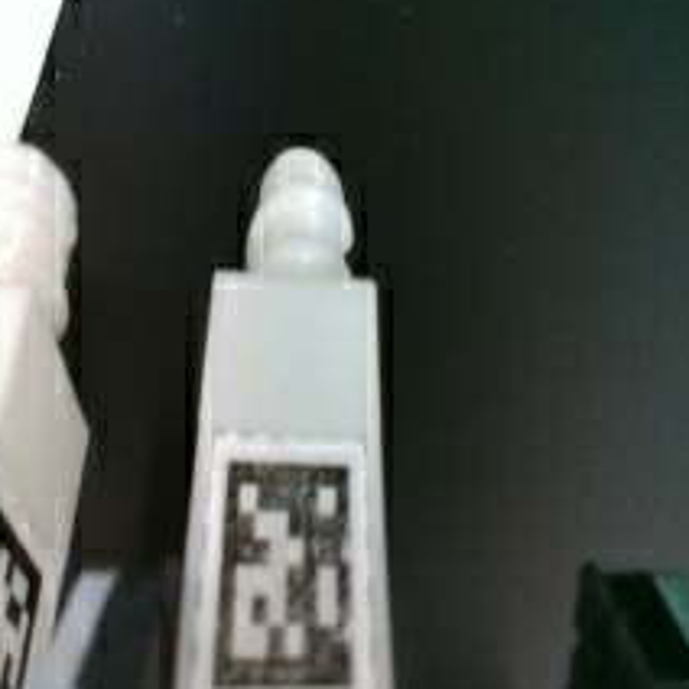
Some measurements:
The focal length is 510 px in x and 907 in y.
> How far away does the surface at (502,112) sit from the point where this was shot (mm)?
Its depth is about 159 millimeters.
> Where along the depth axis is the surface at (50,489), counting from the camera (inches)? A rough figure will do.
Depth: 4 inches.
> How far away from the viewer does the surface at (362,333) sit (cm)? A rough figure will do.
About 9 centimeters.
